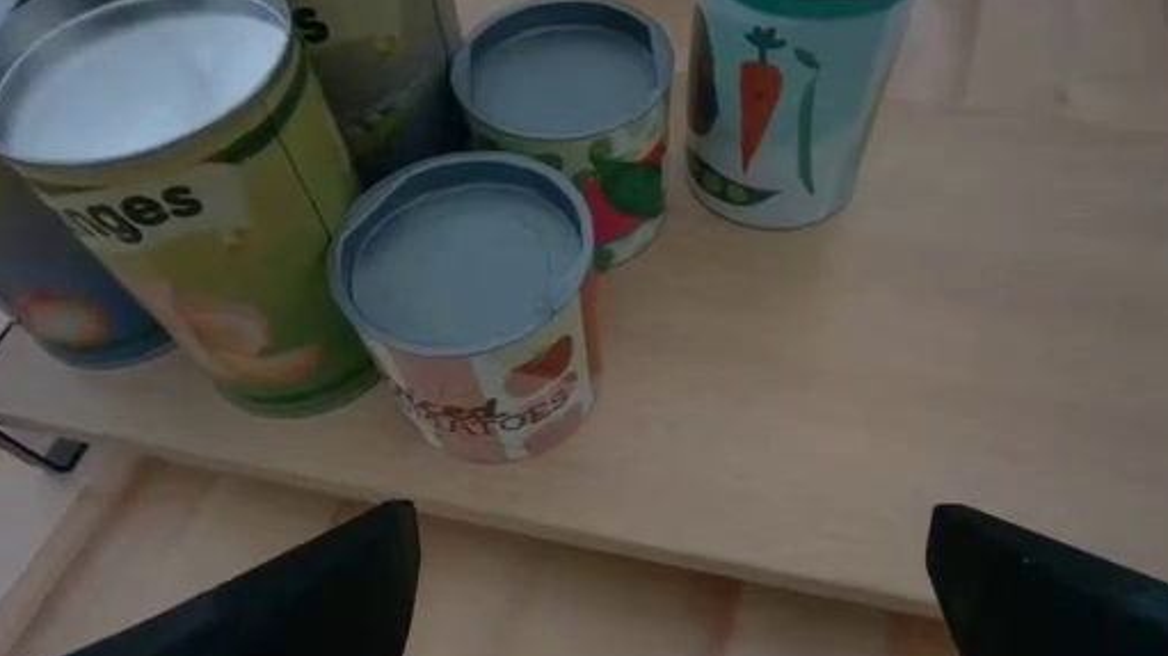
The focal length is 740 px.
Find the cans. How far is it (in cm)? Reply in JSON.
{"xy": [465, 293], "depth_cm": 18.2}
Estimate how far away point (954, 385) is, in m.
0.231
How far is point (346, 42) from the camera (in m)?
0.190
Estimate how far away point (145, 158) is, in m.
0.147
